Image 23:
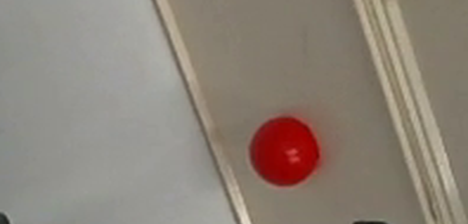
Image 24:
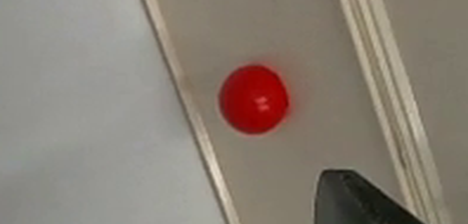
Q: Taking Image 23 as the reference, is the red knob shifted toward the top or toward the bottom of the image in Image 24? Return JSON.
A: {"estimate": "toward the top"}
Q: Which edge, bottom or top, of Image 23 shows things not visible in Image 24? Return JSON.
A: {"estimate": "top"}
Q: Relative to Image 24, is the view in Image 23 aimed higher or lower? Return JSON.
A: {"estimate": "higher"}
